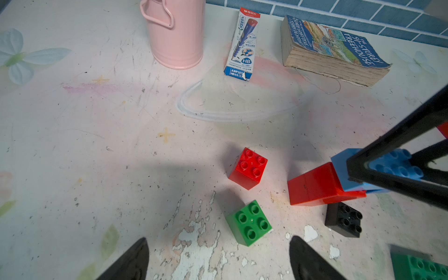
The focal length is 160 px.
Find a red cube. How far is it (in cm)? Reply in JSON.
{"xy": [246, 174], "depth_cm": 18.3}
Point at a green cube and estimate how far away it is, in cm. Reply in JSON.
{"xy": [249, 225], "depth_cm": 16.2}
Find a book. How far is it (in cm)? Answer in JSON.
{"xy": [322, 50], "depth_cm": 30.5}
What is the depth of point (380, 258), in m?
0.208
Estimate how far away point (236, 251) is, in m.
0.186
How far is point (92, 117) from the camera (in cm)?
22.5
